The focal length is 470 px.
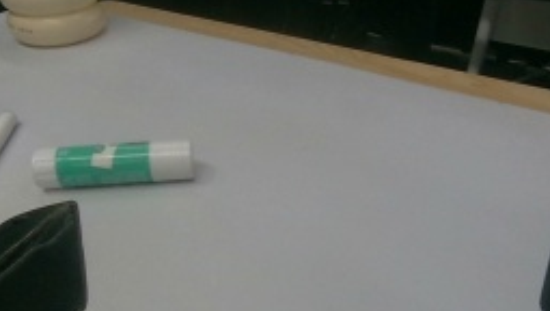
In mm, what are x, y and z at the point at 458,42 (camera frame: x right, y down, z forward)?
(673, -413, 1776)

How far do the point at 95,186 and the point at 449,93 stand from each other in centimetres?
29.2

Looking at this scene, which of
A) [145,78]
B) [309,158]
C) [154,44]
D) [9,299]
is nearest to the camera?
[9,299]

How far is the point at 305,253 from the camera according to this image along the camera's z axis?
0.24 m

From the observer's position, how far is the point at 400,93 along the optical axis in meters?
0.40

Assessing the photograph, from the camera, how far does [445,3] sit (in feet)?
5.75

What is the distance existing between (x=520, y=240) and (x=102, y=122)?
0.982 ft

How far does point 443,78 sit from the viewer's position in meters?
0.48

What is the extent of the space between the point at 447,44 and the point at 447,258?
5.661 ft

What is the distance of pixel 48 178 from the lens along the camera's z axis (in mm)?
281

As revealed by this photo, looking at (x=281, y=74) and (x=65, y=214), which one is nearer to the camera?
(x=65, y=214)

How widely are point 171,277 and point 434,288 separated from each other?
0.425 feet

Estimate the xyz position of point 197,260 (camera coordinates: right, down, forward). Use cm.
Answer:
(-4.1, 5.5, 24.0)

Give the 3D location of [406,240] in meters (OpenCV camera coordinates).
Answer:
(0.071, 0.046, 0.253)

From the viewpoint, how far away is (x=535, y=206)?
0.28 m

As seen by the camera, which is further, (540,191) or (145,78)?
(145,78)

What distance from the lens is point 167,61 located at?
0.47m

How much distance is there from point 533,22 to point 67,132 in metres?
1.62

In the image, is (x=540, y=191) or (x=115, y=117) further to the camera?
(x=115, y=117)

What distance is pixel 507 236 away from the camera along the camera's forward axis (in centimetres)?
25.5

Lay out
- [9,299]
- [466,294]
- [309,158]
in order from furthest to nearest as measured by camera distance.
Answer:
[309,158]
[466,294]
[9,299]

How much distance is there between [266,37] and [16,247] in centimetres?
54.1

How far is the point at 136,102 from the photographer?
394 millimetres
